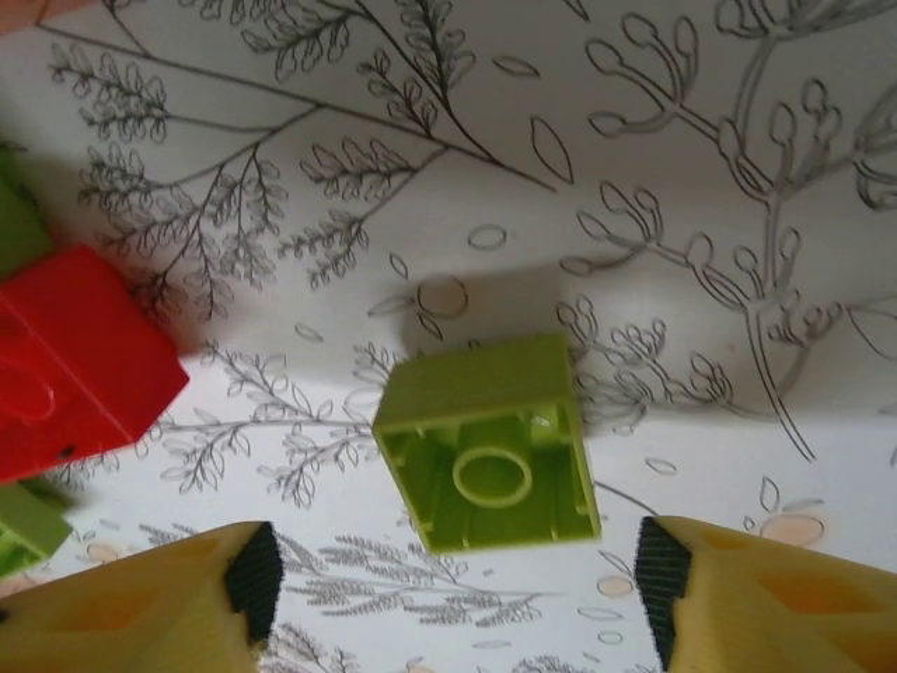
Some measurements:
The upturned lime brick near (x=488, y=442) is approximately 3.2 cm in width.
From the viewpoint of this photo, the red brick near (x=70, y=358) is 8.6 cm away.
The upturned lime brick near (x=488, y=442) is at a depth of 8.9 cm.
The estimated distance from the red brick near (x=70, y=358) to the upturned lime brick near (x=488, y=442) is 6.8 cm.
